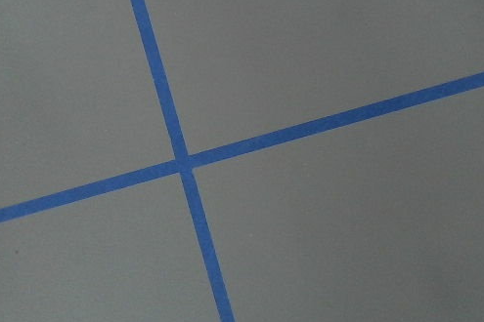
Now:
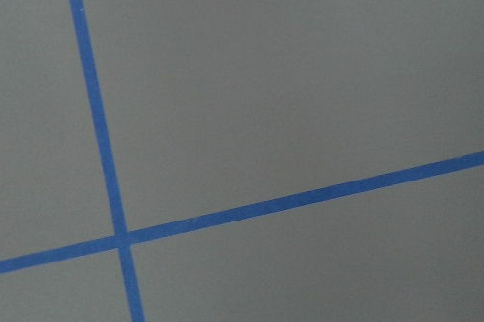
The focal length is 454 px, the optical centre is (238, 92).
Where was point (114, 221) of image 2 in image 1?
[174, 147]
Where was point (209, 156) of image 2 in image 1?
[269, 72]
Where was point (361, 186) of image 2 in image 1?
[432, 94]
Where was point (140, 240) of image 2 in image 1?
[202, 163]
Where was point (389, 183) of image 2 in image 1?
[462, 89]
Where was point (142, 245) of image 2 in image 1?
[204, 168]
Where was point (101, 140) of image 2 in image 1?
[153, 62]
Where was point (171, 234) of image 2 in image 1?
[234, 155]
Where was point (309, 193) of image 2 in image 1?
[377, 104]
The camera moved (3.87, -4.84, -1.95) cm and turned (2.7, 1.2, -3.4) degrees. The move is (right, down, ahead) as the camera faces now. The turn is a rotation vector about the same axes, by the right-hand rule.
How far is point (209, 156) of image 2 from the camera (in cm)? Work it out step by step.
Same point in image 1: (269, 72)
Lens distortion: small
Corrected for the turn = (269, 72) rotated by (-2.7, -1.2, 3.4) degrees = (260, 95)
Parallax in y = 95 - 156 = -61 px
Pixels from centre = 95 - 92 = 3 px
Depth = (focal length * move down - pixels from centre * move ahead) / parallax = (454 * (-4.84) - 3 * (-1.95)) / (-61) = (-2197.36 - (-5.85)) / (-61) = -2191.51 / (-61) = 35.9 cm
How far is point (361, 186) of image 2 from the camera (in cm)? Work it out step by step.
Same point in image 1: (432, 94)
Lens distortion: small
Corrected for the turn = (432, 94) rotated by (-2.7, -1.2, 3.4) degrees = (420, 126)
Parallax in y = 126 - 186 = -60 px
Pixels from centre = 126 - 92 = 34 px
Depth = (focal length * move down - pixels from centre * move ahead) / parallax = (454 * (-4.84) - 34 * (-1.95)) / (-60) = (-2197.36 - (-66.3)) / (-60) = -2131.06 / (-60) = 35.5 cm
